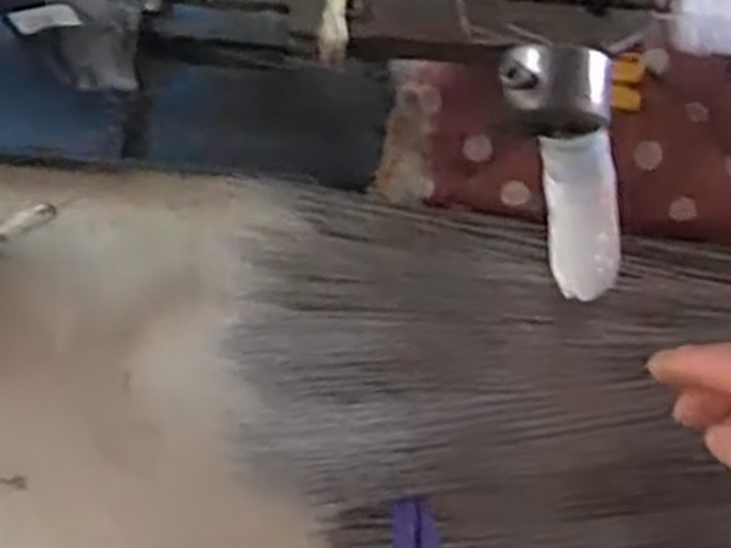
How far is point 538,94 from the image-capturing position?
0.333m

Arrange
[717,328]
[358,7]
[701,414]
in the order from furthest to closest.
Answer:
[717,328] > [701,414] > [358,7]

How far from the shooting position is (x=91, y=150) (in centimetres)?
43.6

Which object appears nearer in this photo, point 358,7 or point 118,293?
point 358,7

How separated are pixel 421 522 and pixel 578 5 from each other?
0.236 meters

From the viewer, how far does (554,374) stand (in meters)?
0.470

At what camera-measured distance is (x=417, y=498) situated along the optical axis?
469 millimetres

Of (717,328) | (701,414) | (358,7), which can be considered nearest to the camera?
(358,7)

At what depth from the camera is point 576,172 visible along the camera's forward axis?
0.387m

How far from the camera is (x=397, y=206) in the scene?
18.10 inches

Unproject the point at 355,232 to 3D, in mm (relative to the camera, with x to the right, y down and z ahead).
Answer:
(-4, -18, 470)

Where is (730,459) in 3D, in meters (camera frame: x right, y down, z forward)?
(0.123, 0.063, 0.366)

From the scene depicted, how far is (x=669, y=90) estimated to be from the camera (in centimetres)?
44.7

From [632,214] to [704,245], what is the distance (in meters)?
0.034

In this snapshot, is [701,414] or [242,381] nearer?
[701,414]

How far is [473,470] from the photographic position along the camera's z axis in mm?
473

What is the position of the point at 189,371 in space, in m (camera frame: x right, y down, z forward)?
(-0.079, 0.044, 0.493)

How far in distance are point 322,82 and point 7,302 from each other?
0.169m

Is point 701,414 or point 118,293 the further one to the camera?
point 118,293

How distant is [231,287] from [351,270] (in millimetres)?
53

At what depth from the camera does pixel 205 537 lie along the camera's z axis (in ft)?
1.598

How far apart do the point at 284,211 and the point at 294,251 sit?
0.060 feet
